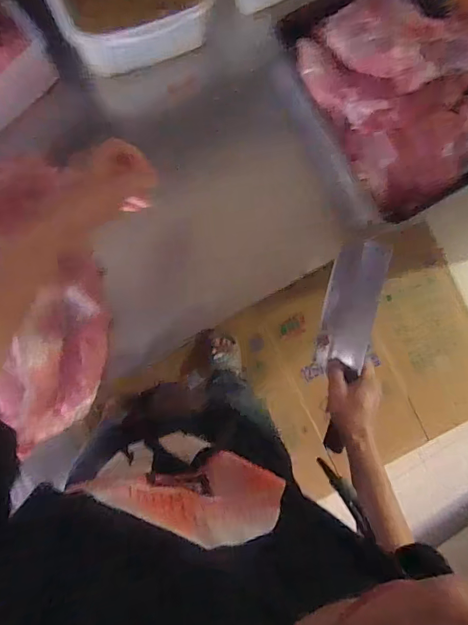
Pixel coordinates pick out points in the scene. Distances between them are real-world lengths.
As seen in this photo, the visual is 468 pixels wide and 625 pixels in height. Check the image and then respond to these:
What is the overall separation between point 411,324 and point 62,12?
1262 millimetres

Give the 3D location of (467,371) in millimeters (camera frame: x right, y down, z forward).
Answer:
(801, 200, 1383)

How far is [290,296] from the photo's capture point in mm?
1322

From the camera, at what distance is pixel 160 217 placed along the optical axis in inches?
26.16

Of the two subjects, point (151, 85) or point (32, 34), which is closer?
point (32, 34)

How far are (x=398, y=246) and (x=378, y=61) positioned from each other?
0.870 m

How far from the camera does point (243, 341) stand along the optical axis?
53.91 inches

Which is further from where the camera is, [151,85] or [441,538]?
[441,538]

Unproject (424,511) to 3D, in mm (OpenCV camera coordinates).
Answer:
(683, 709, 1461)

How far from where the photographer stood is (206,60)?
25.37 inches

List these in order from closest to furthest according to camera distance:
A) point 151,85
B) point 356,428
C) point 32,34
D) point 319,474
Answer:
point 356,428
point 32,34
point 151,85
point 319,474

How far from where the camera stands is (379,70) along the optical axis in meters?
0.556

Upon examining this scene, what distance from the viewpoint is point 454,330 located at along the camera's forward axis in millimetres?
1379

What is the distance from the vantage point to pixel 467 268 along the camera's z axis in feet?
5.517

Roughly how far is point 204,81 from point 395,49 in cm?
29.0

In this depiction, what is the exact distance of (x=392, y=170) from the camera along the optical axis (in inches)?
23.76

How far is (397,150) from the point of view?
0.588 metres

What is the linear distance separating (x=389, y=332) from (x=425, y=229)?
0.363 metres

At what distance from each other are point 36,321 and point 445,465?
1440 millimetres

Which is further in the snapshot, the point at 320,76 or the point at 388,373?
the point at 388,373

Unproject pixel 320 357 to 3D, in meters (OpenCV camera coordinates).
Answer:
(0.128, 0.066, 0.601)

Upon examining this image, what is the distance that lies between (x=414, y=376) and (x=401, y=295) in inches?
11.15

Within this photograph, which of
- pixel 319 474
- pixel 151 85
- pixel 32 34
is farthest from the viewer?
pixel 319 474
